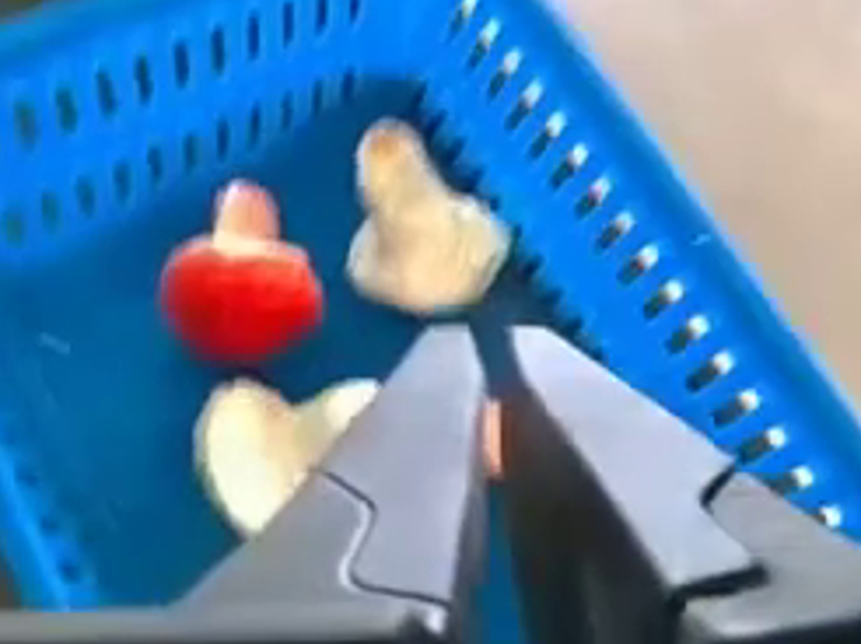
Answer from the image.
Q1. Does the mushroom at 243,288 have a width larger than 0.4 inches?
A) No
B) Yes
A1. B

